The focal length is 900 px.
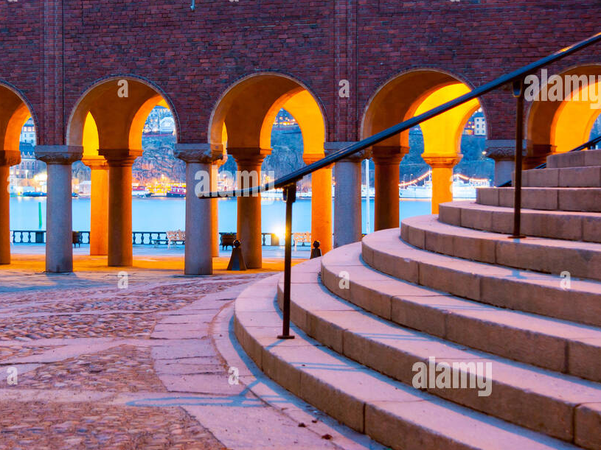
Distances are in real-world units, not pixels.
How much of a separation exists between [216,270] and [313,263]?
412 inches

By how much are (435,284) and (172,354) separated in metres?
2.46

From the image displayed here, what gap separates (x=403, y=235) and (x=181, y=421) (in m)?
4.62

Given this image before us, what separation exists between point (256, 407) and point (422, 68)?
13.0m

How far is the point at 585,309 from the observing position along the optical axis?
5.32 meters

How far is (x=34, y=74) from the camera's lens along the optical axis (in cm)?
1929

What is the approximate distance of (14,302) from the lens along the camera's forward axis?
12739mm

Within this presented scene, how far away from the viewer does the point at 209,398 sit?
6.15 meters

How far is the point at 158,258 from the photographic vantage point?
84.6 ft

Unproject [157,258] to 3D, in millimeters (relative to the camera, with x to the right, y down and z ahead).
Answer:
(-4126, 980, 25773)

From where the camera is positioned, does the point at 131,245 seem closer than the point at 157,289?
No

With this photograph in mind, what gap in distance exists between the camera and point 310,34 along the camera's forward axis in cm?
1824

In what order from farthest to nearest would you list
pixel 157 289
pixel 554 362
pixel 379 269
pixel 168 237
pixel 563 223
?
1. pixel 168 237
2. pixel 157 289
3. pixel 379 269
4. pixel 563 223
5. pixel 554 362

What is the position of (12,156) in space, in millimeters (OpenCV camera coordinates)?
(-7648, -1821, 23429)

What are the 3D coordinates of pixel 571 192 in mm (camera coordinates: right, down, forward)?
(2166, -261, 7412)

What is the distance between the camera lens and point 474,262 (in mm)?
7064

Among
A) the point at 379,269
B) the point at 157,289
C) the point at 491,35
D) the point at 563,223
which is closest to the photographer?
the point at 563,223

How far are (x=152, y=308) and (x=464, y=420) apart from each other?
7.43 metres

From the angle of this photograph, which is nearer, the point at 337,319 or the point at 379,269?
the point at 337,319

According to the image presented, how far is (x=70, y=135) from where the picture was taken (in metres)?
19.4

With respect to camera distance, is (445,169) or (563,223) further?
(445,169)

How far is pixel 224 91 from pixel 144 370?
12.0 metres

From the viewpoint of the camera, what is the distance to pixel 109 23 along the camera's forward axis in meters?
19.0
